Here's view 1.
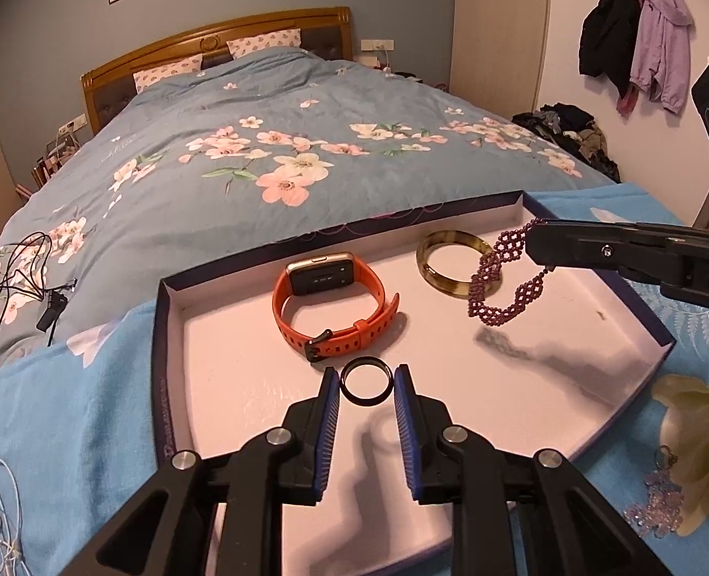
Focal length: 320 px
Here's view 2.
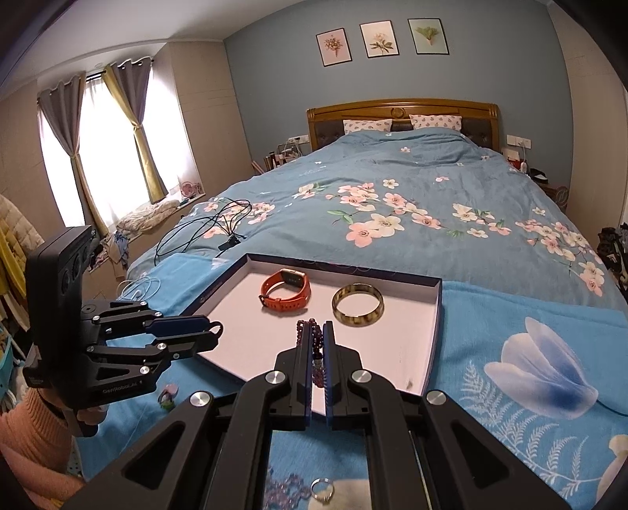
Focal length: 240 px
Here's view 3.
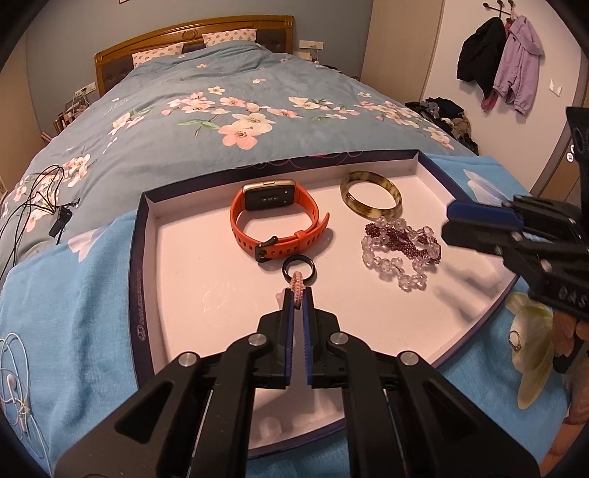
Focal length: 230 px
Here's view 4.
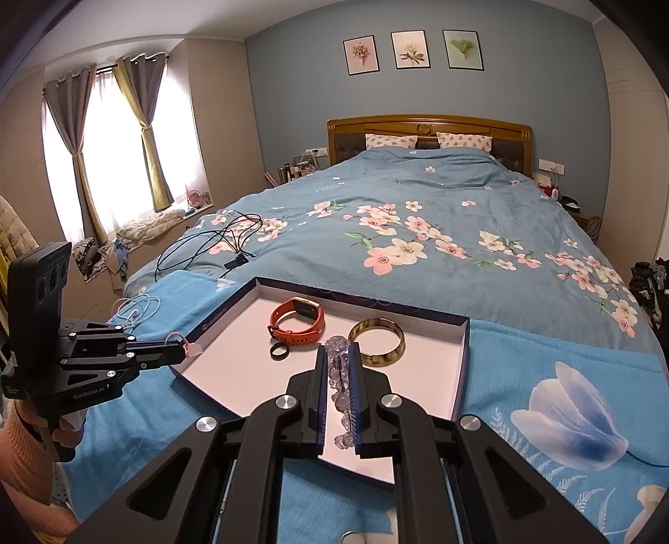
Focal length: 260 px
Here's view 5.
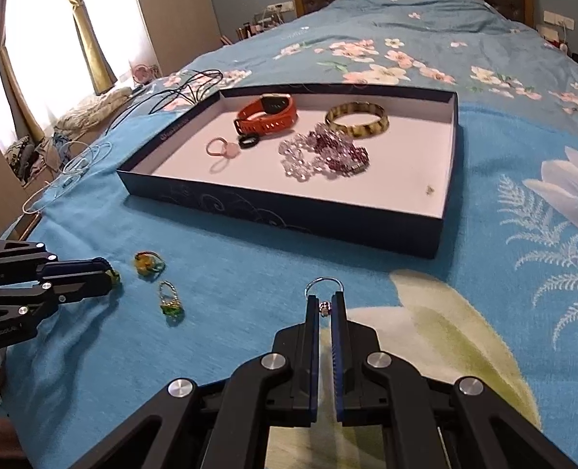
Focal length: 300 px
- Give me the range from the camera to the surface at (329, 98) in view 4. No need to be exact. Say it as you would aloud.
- One thousand nine hundred fifty-three millimetres.
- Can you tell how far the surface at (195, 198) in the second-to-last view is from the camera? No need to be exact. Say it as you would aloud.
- Two thousand two hundred twenty-three millimetres.
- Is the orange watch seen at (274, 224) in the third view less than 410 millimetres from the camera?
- Yes.
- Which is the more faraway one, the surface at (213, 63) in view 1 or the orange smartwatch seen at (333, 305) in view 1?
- The surface at (213, 63) in view 1.
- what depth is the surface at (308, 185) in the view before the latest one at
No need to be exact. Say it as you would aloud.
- One thousand three hundred fifty-one millimetres.
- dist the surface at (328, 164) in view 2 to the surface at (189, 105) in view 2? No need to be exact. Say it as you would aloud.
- One thousand eight hundred forty-four millimetres.
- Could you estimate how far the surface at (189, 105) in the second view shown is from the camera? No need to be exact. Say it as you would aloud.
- One thousand eight hundred ten millimetres.
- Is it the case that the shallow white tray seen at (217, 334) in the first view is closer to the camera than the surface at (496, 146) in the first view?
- Yes.
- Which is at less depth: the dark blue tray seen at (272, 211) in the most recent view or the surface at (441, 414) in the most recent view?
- The surface at (441, 414) in the most recent view.
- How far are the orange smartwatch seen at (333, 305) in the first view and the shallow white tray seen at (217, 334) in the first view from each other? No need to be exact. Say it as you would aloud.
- Seventy-seven millimetres.
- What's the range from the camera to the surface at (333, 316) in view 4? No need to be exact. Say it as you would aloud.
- Three hundred twenty-five millimetres.
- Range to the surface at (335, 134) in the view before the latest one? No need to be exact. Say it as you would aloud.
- Two thousand eighty-three millimetres.
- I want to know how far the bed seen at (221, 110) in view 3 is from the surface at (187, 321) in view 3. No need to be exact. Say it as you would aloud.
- Four hundred seventy-eight millimetres.
